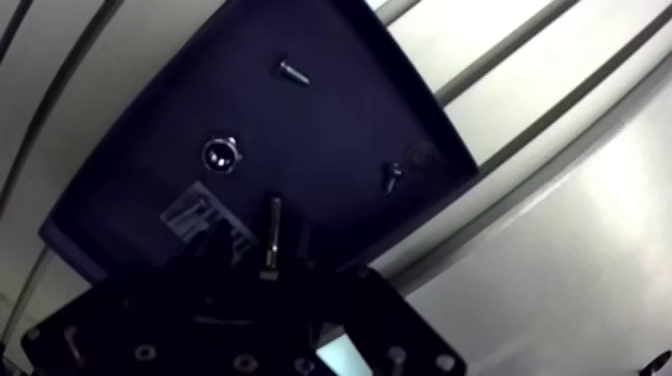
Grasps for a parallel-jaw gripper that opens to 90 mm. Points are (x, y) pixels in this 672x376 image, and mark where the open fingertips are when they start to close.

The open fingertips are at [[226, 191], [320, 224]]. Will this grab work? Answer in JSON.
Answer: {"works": true}

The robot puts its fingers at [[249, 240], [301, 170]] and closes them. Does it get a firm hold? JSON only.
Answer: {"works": false, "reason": "slips"}

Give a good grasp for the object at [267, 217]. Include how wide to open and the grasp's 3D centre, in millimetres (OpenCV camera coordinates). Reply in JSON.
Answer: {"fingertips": [[223, 203], [317, 229]], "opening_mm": 52, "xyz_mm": [-32, 9, 200]}

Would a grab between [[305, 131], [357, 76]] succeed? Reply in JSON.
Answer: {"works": false, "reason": "misses"}

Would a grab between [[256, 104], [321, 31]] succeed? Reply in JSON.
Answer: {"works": true}

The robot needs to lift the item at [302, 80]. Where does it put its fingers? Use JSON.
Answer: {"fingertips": [[270, 89], [314, 53]]}

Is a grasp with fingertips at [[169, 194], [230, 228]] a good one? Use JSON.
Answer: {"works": false, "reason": "misses"}

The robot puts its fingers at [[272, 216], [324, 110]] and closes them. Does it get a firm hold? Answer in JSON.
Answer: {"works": false, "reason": "misses"}

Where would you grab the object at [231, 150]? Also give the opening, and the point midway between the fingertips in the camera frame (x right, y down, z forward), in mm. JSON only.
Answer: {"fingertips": [[191, 126], [257, 170]], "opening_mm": 40, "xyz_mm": [-52, -24, 181]}

